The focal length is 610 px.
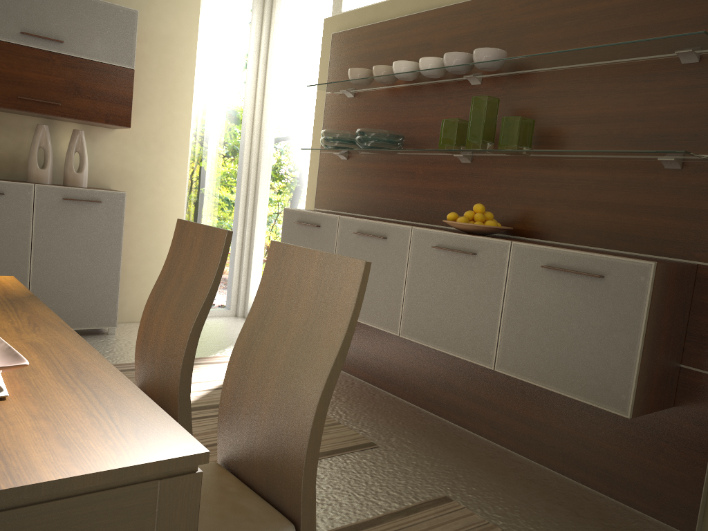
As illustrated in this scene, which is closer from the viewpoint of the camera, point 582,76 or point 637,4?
point 637,4

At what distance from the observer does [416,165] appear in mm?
3564

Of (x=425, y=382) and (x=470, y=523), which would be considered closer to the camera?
(x=470, y=523)

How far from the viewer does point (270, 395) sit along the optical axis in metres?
1.34

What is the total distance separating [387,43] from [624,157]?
1.83 metres

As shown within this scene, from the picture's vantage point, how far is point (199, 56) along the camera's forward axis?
4909mm

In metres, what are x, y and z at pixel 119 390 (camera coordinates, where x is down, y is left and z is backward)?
(0.20, 0.38, -1.00)

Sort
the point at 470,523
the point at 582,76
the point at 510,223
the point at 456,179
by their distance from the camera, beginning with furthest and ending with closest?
the point at 456,179, the point at 510,223, the point at 582,76, the point at 470,523

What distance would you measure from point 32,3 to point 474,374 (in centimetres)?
343

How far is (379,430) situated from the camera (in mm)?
3096

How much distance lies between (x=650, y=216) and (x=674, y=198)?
12 cm

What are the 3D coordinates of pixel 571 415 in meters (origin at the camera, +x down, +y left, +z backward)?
(0.67, -0.98, -2.76)

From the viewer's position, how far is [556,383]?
2.43 metres

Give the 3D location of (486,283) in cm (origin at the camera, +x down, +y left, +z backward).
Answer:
(8, -59, -271)

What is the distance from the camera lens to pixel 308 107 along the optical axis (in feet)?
15.5

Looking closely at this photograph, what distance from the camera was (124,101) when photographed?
4.17 meters

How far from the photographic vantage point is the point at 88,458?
29.6 inches

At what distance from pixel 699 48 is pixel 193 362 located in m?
2.12

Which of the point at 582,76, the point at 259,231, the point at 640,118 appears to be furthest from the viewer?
the point at 259,231

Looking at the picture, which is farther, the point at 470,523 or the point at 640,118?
the point at 640,118

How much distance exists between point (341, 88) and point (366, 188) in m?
0.66

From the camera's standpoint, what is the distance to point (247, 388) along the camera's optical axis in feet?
4.63

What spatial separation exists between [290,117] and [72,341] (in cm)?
393
